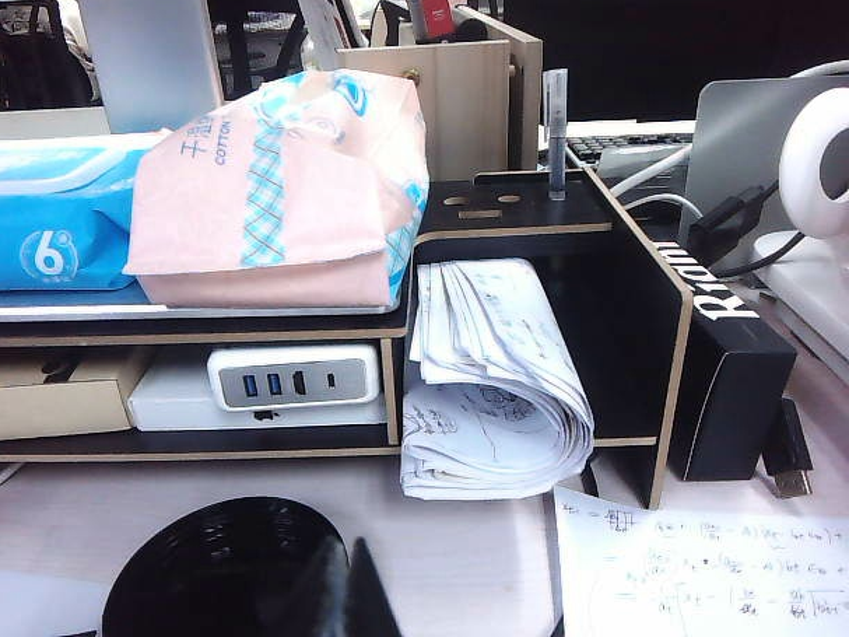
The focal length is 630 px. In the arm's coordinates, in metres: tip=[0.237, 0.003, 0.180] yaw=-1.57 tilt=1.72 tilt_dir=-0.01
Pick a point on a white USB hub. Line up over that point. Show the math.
White USB hub: pixel (293, 380)
Where the gripper would land: below the picture
Offset right in the picture ≈ -0.055 m
Offset up in the picture ≈ 0.185 m
Picture right, in the arm's axes = (cos(yaw), sin(yaw)) = (cos(-1.57), sin(-1.57)) = (0.001, -1.000)
Picture up, in the arm's axes = (-sin(yaw), cos(yaw)) = (1.000, 0.001)
Move = offset right * picture right + offset up * picture up = -0.055 * (0.001, -1.000) + 0.185 * (1.000, 0.001) = (0.185, 0.055) m
New position = tip + move = (0.237, 0.003) + (0.185, 0.055) = (0.422, 0.058) m
Distance to move = sqrt(0.185^2 + 0.055^2) = 0.193 m
Lined up before the move (within 0.02 m)? 0.193 >= 0.02, so no
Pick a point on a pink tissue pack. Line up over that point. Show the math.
Pink tissue pack: pixel (283, 196)
Where the gripper would land: below the picture
Offset right in the picture ≈ -0.048 m
Offset up in the picture ≈ 0.185 m
Picture right, in the arm's axes = (cos(yaw), sin(yaw)) = (cos(-1.57), sin(-1.57)) = (0.001, -1.000)
Picture up, in the arm's axes = (-sin(yaw), cos(yaw)) = (1.000, 0.001)
Move = offset right * picture right + offset up * picture up = -0.048 * (0.001, -1.000) + 0.185 * (1.000, 0.001) = (0.185, 0.048) m
New position = tip + move = (0.237, 0.003) + (0.185, 0.048) = (0.422, 0.051) m
Distance to move = sqrt(0.185^2 + 0.048^2) = 0.191 m
Lined up before the move (within 0.02 m)? 0.191 >= 0.02, so no
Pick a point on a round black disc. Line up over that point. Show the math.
Round black disc: pixel (221, 569)
Where the gripper would land: below the picture
Offset right in the picture ≈ -0.092 m
Offset up in the picture ≈ 0.151 m
Picture right, in the arm's axes = (cos(yaw), sin(yaw)) = (cos(-1.57), sin(-1.57)) = (0.001, -1.000)
Picture up, in the arm's axes = (-sin(yaw), cos(yaw)) = (1.000, 0.001)
Move = offset right * picture right + offset up * picture up = -0.092 * (0.001, -1.000) + 0.151 * (1.000, 0.001) = (0.151, 0.092) m
New position = tip + move = (0.237, 0.003) + (0.151, 0.092) = (0.388, 0.095) m
Distance to move = sqrt(0.151^2 + 0.092^2) = 0.177 m
Lined up before the move (within 0.02 m)? 0.177 >= 0.02, so no
